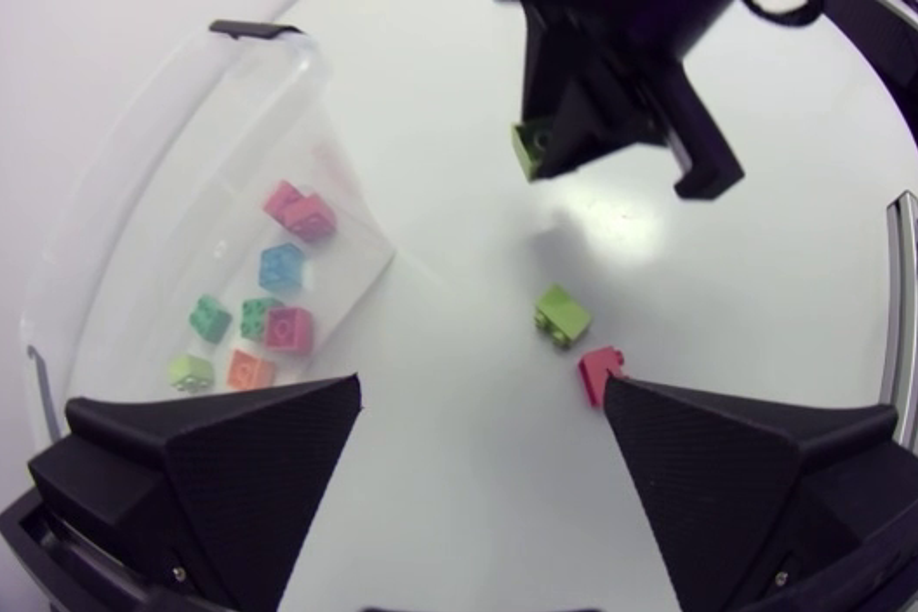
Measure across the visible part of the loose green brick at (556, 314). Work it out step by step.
Real size ≈ 3.3 cm
Opposite edges: (539, 299), (580, 336)
Size in pixels = √((580 - 539)² + (336 - 299)²) = 55 px
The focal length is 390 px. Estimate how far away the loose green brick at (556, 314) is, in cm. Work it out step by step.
Depth = focal length · real size / size in pixels = 390 · 3.3 / 55 = 23.4 cm
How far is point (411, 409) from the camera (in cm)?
25.4
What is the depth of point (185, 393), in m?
0.165
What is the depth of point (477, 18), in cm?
37.9
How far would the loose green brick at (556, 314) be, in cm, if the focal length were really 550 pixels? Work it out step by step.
Depth = focal length · real size / size in pixels = 550 · 3.3 / 55 = 33.0 cm
